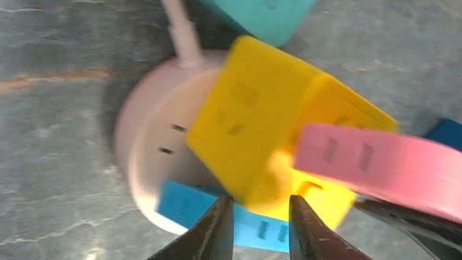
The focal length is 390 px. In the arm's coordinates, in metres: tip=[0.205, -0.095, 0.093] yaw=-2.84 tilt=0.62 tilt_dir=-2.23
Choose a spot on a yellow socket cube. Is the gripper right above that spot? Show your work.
Yellow socket cube: at (273, 95)
Spot straight below the gripper: (259, 202)
Error right in the image ≈ 0.015 m
Error up in the image ≈ 0.035 m
Image right, in the arm's axes = (cos(yaw), sin(yaw)) = (cos(-2.84), sin(-2.84)) = (-0.955, -0.297)
Image up, in the arm's axes = (-sin(yaw), cos(yaw)) = (0.297, -0.955)
Move = error right × image right + error up × image up = 0.015 × (-0.955, -0.297) + 0.035 × (0.297, -0.955) = (-0.004, -0.038) m
Goal = tip + move = (0.205, -0.095) + (-0.004, -0.038) = (0.201, -0.133) m
Distance to move = √((-0.004)² + (-0.038)²) = 0.038 m
Lined up (within 0.02 m)? 0.038 ≥ 0.02, so no
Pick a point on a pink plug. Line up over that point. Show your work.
Pink plug: at (401, 169)
Spot straight below the gripper: (259, 202)
Error right in the image ≈ 0.016 m
Error up in the image ≈ 0.036 m
Image right, in the arm's axes = (cos(yaw), sin(yaw)) = (cos(-2.84), sin(-2.84)) = (-0.955, -0.297)
Image up, in the arm's axes = (-sin(yaw), cos(yaw)) = (0.297, -0.955)
Move = error right × image right + error up × image up = 0.016 × (-0.955, -0.297) + 0.036 × (0.297, -0.955) = (-0.005, -0.039) m
Goal = tip + move = (0.205, -0.095) + (-0.005, -0.039) = (0.200, -0.134) m
Distance to move = √((-0.005)² + (-0.039)²) = 0.039 m
Lined up to begin with (within 0.02 m)? 0.039 ≥ 0.02, so no
